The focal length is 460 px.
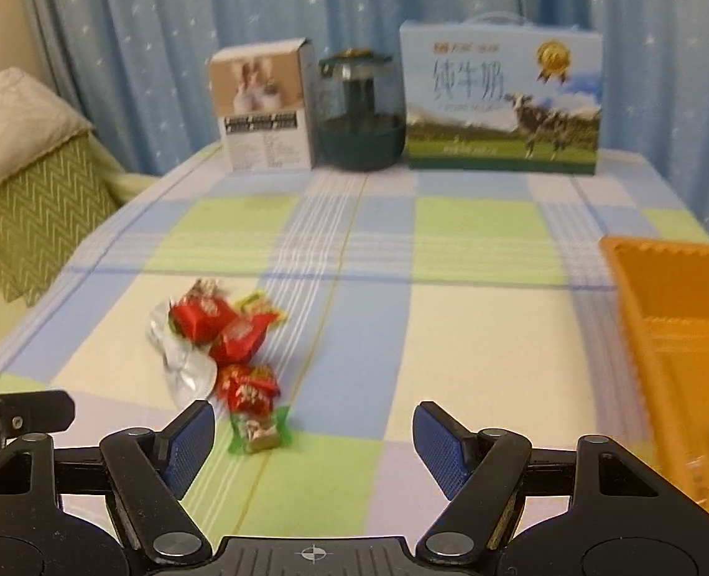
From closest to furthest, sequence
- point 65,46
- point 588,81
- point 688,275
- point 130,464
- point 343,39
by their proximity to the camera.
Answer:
point 130,464 → point 688,275 → point 588,81 → point 343,39 → point 65,46

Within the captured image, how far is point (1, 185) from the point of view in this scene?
933mm

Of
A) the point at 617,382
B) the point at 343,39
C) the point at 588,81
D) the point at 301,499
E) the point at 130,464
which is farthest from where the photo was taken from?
the point at 343,39

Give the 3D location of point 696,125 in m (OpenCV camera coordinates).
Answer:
(0.605, -0.284, 0.618)

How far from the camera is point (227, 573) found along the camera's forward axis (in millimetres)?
49

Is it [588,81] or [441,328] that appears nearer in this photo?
[441,328]

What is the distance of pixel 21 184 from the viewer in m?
0.98

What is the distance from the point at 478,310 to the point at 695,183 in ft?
2.09

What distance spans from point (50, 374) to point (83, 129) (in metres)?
1.08

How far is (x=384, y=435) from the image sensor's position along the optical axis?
29.7 centimetres

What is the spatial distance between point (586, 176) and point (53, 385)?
697 mm

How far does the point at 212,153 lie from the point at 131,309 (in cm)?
45.1

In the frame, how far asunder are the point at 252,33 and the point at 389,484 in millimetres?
1003

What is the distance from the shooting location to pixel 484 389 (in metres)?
0.32

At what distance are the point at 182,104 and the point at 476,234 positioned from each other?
104.9 cm

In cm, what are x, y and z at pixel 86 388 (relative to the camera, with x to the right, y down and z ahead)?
(-22.7, 8.6, 34.5)

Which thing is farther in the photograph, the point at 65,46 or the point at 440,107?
the point at 65,46

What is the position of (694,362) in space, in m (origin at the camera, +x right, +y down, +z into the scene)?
(0.284, 0.059, 0.308)

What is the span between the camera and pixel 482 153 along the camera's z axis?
61.1 centimetres

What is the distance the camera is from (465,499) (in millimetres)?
70

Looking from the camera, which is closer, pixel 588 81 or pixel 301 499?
pixel 301 499

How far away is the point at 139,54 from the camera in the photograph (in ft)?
3.66

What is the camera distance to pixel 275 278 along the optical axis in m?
0.45
